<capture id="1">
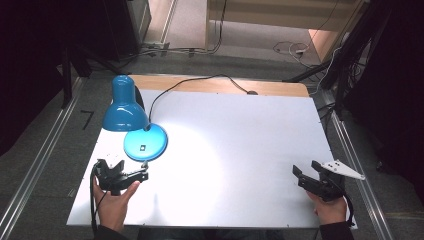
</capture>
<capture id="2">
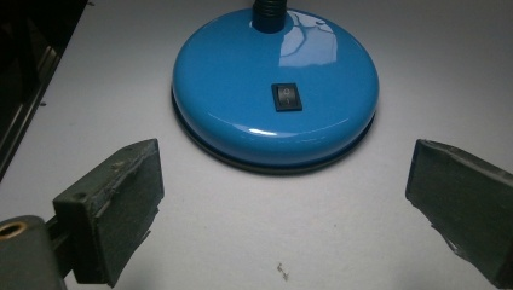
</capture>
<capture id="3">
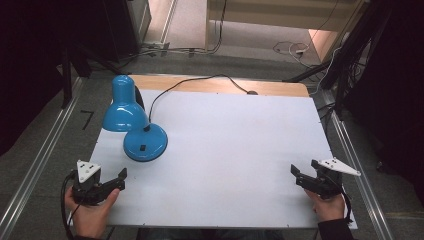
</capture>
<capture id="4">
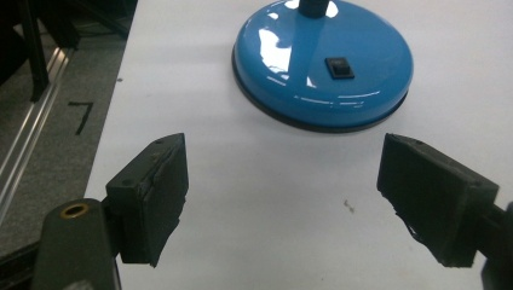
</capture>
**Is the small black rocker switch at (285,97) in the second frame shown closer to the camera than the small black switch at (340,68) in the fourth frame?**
yep

